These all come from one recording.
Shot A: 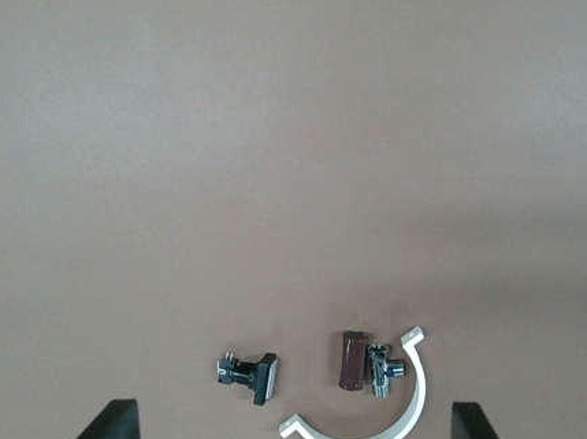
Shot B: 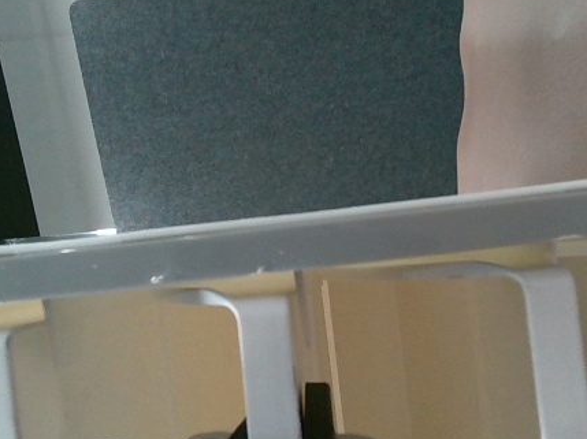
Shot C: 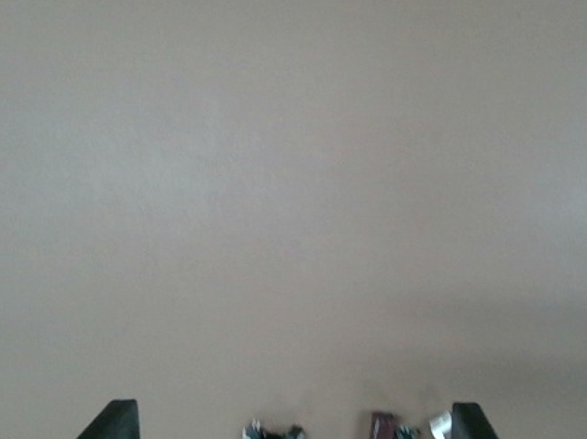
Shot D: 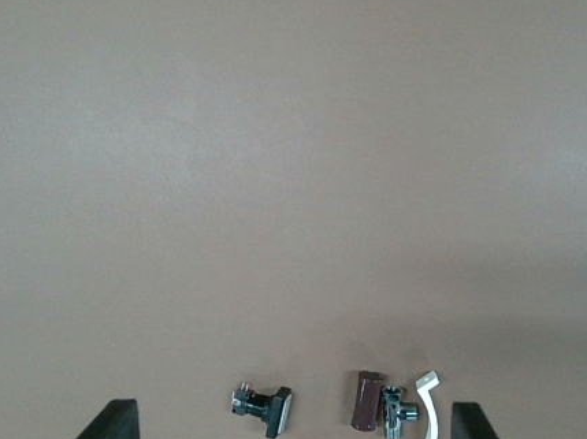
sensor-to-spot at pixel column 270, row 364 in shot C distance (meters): 0.602
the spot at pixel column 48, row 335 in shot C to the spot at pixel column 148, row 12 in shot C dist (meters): 0.387
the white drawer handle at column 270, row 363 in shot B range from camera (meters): 0.122
